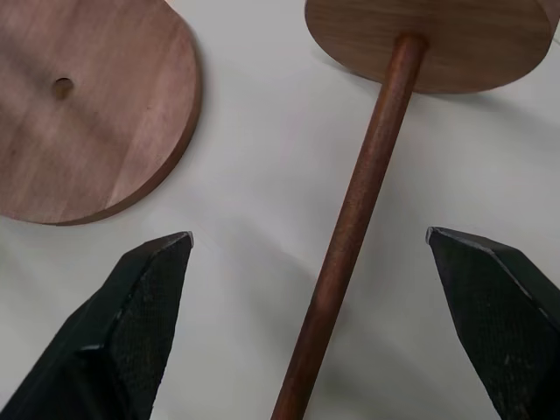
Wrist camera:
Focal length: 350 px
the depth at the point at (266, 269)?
about 162 millimeters
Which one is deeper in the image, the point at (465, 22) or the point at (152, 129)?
the point at (152, 129)
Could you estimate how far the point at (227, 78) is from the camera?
about 187 millimeters
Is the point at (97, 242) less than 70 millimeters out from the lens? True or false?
false
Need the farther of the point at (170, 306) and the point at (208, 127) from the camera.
the point at (208, 127)
